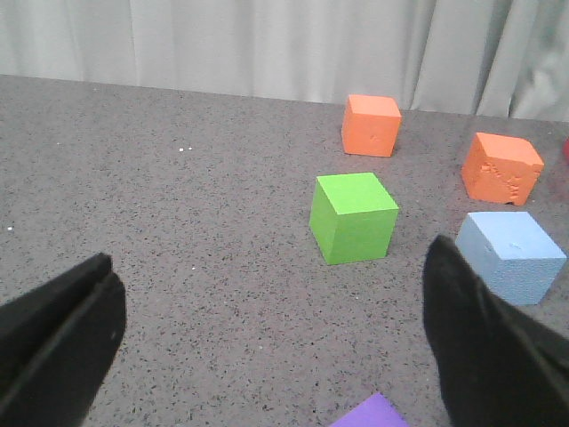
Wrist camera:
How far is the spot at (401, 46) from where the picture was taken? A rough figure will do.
Approx. 66 centimeters.
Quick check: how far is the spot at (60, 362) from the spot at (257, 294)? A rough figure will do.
Approx. 31 centimeters.
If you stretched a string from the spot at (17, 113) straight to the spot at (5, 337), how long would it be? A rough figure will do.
Approx. 64 centimeters.
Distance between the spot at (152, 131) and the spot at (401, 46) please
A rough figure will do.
Approx. 39 centimeters.
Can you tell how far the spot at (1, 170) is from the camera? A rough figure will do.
Approx. 49 centimeters.
